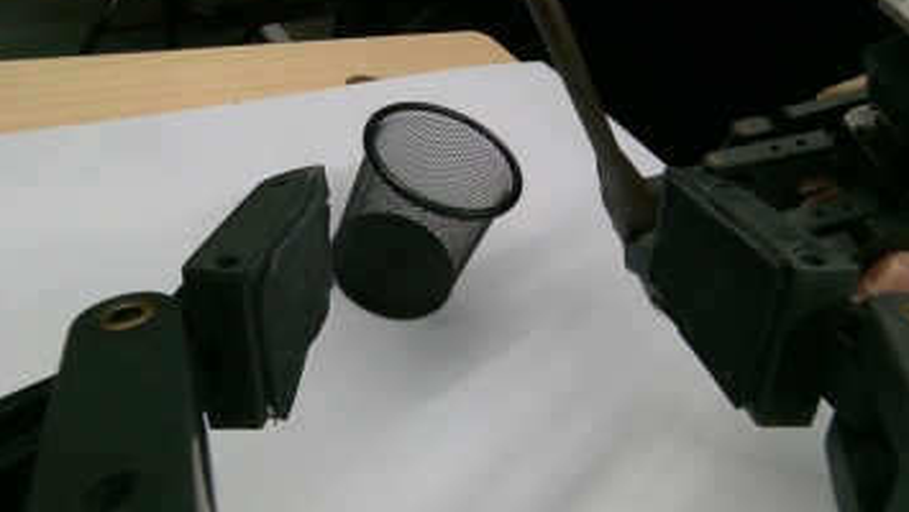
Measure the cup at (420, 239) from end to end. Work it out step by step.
True size ≈ 12.7 cm
Endpoints: (398, 319), (455, 115)
Size in pixels = √((455 − 398)² + (319 − 115)²) = 212 px
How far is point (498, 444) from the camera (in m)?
0.303
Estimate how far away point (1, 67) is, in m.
0.381
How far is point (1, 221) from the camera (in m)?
0.284
